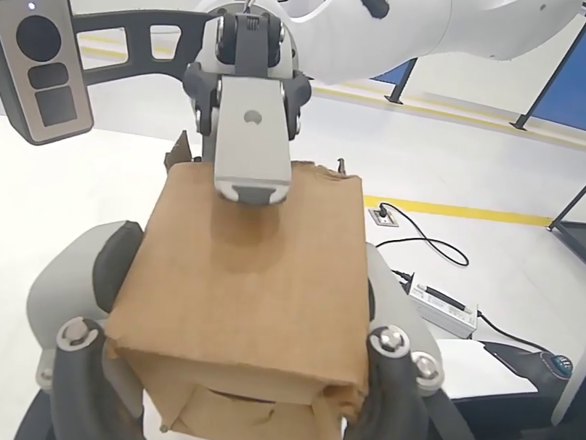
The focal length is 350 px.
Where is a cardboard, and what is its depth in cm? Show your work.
Location: (239, 313)
Opposite edges: (113, 307), (368, 312)
Size in pixels = √((368 − 113)² + (312 − 307)²) = 255 px
True size ≈ 6.8 cm
Depth = focal length × true size ÷ size in pixels = 350 × 6.8 ÷ 255 = 9.3 cm
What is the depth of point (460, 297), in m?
1.366
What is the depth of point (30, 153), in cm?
43.0
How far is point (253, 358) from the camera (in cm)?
8.2
